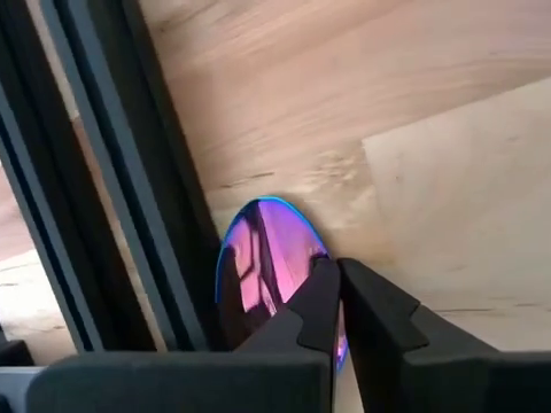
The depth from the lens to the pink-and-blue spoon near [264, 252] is 4 inches.
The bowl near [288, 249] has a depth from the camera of 4 inches.
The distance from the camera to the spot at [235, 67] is 4 inches.
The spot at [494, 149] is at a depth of 3 inches.
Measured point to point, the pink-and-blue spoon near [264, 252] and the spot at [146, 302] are 3 inches apart.
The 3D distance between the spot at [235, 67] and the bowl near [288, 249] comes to 2 inches.
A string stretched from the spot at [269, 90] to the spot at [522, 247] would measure 3 inches.
